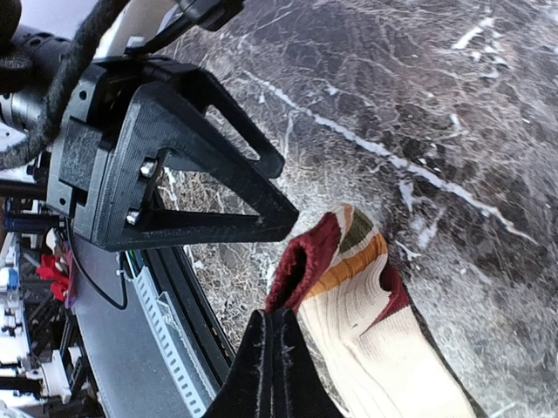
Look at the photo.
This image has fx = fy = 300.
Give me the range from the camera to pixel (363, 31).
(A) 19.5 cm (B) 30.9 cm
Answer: (A) 19.5 cm
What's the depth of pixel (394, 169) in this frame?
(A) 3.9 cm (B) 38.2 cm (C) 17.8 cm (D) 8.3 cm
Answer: (C) 17.8 cm
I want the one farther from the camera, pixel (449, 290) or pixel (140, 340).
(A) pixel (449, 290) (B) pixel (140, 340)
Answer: (B) pixel (140, 340)
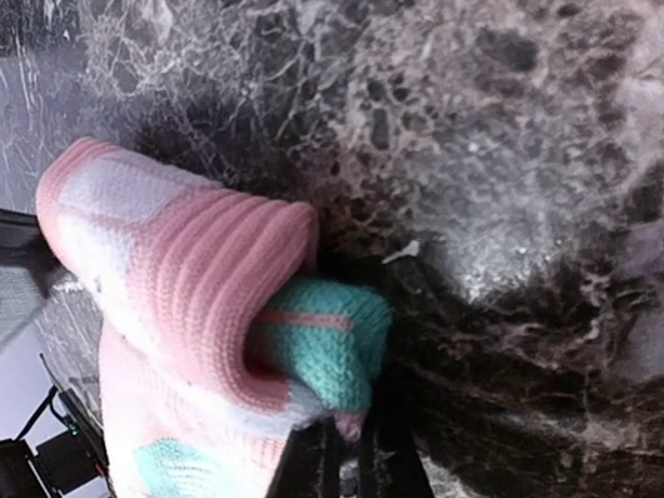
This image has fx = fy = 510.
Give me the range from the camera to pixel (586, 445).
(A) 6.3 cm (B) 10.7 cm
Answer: (A) 6.3 cm
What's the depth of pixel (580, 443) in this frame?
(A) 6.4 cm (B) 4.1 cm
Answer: (A) 6.4 cm
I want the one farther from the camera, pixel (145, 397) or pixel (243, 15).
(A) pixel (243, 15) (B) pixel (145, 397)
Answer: (B) pixel (145, 397)
